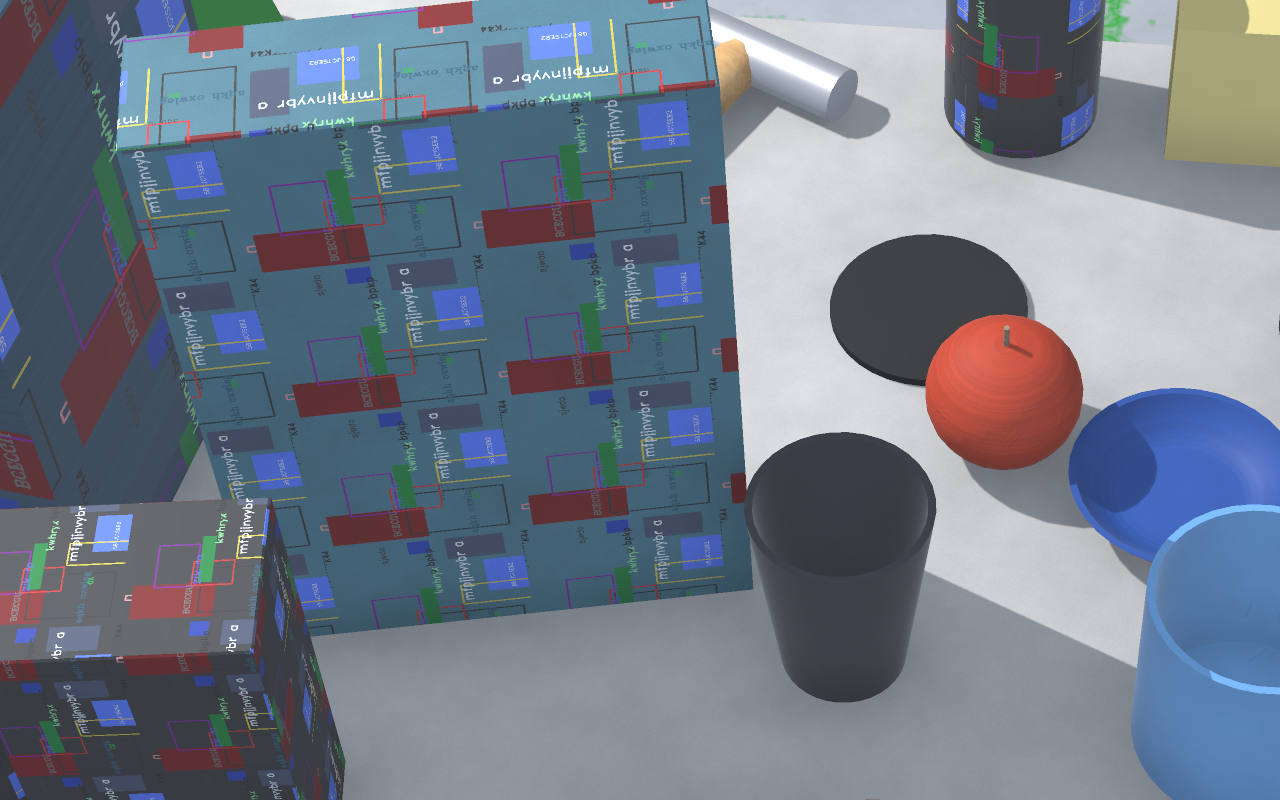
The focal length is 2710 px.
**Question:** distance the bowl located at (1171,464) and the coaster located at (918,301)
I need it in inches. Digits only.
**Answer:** 5.5

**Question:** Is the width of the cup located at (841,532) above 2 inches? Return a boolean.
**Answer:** True

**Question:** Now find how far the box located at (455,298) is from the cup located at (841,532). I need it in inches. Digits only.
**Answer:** 7.9

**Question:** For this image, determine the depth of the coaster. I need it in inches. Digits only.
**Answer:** 47.1

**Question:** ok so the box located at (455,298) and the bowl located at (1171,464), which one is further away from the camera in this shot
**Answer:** bowl

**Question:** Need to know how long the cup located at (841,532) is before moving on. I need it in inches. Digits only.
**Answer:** 4.2

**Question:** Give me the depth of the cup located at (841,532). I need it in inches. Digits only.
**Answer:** 42.0

